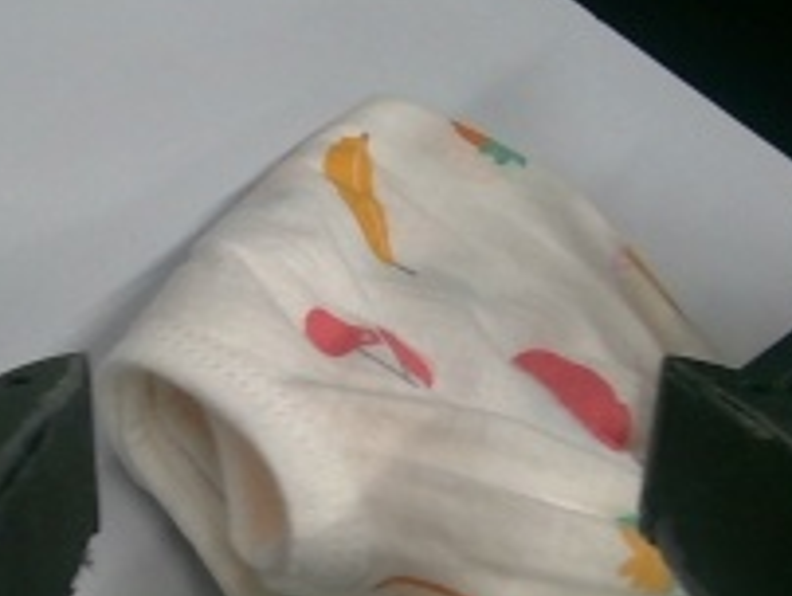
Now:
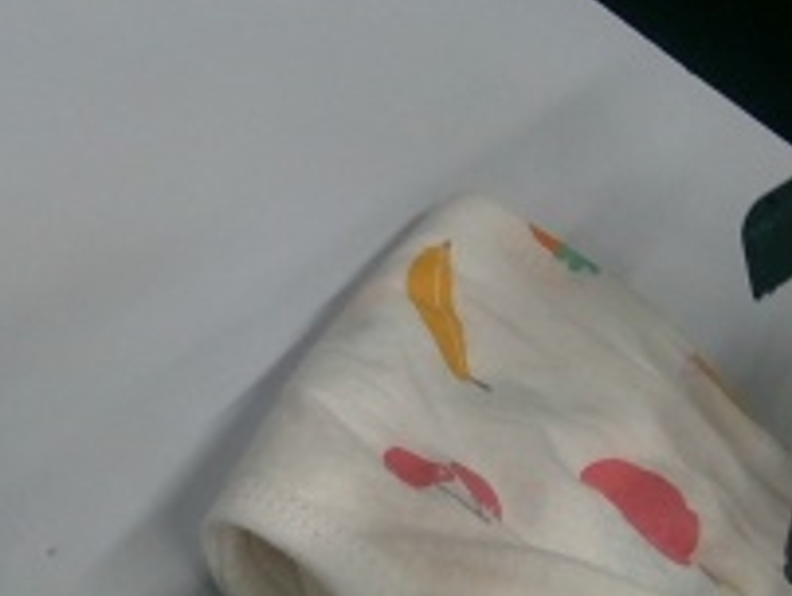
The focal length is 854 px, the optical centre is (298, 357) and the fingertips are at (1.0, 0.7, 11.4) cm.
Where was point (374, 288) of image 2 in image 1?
[290, 166]
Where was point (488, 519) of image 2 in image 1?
[418, 385]
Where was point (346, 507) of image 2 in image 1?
[265, 355]
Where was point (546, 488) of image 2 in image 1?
[478, 365]
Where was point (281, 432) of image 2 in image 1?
[192, 279]
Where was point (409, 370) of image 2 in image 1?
[331, 239]
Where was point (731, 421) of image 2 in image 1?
[660, 315]
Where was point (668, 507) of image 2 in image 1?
[599, 399]
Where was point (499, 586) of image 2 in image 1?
[433, 440]
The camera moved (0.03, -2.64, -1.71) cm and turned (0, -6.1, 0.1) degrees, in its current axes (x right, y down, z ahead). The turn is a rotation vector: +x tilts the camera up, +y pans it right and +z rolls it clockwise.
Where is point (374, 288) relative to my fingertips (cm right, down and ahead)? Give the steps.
Same point in image 1: (290, 166)
Lens distortion: small
Without the rotation = (290, 166) rotated by (0, 6.1, -0.1) degrees = (381, 165)
Parallax in y = 165 − 288 = -123 px
Pixels from centre = 165 − 357 = -192 px
Depth = (focal length × move down − pixels from centre × move ahead) ÷ parallax = (854 × (-2.64) − (-192) × (-1.71)) ÷ (-123) = (-2254.56 − 328.32) ÷ (-123) = -2582.88 ÷ (-123) = 21.0 cm
Right of the camera = (x − centre x) × depth ÷ focal length = (374 − 298) × 21.0 ÷ 854 = 1.9 cm
Down from the camera = (y − centre y) × depth ÷ focal length = (288 − 357) × 21.0 ÷ 854 = -1.7 cm
Offset = (right, down, depth) − fingertips = (1.9, -1.7, 21.0) − (1.0, 0.7, 11.4) = (0.9, -2.4, 9.6) cm
Would the fingertips close on that exact spot? no
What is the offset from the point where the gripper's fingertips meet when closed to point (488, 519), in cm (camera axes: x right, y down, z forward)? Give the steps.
Same point in image 1: (418, 385)
Lens distortion: small
Without the rotation = (418, 385) rotated by (0, 6.1, -0.1) degrees = (513, 385)
Parallax in y = 385 − 519 = -134 px
Pixels from centre = 385 − 357 = 28 px
Depth = (focal length × move down − pixels from centre × move ahead) ÷ parallax = (854 × (-2.64) − 28 × (-1.71)) ÷ (-134) = (-2254.56 − (-47.88)) ÷ (-134) = -2206.68 ÷ (-134) = 16.5 cm
Right of the camera = (x − centre x) × depth ÷ focal length = (488 − 298) × 16.5 ÷ 854 = 3.7 cm
Down from the camera = (y − centre y) × depth ÷ focal length = (519 − 357) × 16.5 ÷ 854 = 3.1 cm
Offset = (right, down, depth) − fingertips = (3.7, 3.1, 16.5) − (1.0, 0.7, 11.4) = (2.7, 2.4, 5.1) cm
Would the fingertips close on that exact spot? no
